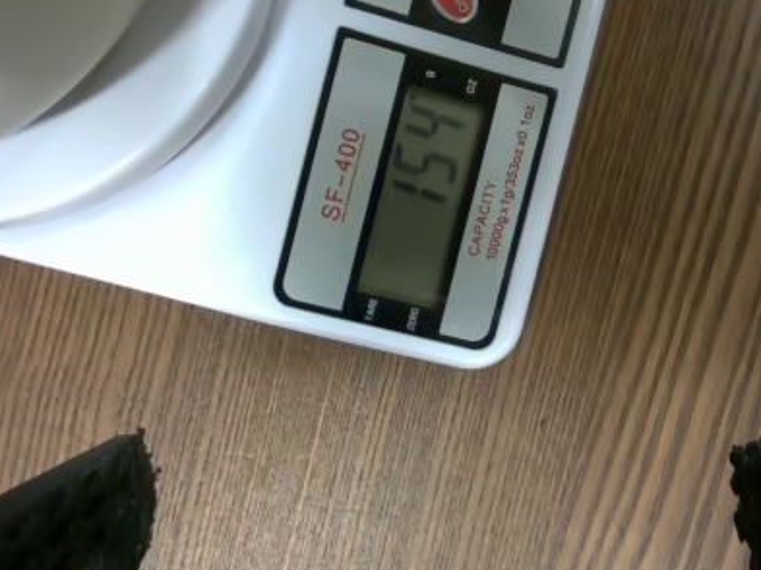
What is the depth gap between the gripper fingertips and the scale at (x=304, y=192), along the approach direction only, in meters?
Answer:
0.071 meters
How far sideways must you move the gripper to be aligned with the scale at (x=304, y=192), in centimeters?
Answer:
left: 3.7 centimeters
